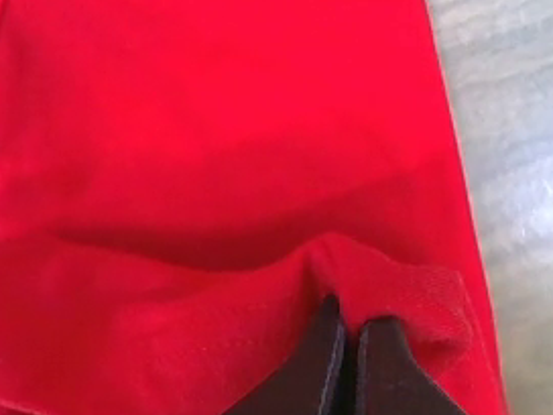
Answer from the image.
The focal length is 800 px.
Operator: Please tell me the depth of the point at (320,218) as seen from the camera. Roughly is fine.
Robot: 193 mm
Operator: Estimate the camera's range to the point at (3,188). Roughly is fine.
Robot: 199 mm
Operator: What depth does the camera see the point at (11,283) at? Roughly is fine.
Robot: 183 mm
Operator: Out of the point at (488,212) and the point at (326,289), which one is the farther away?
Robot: the point at (488,212)
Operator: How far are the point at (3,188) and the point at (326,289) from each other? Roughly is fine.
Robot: 93 mm
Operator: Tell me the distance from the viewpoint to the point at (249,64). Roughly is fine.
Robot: 185 mm
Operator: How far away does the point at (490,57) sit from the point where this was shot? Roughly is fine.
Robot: 189 mm
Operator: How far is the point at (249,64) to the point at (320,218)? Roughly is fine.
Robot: 40 mm
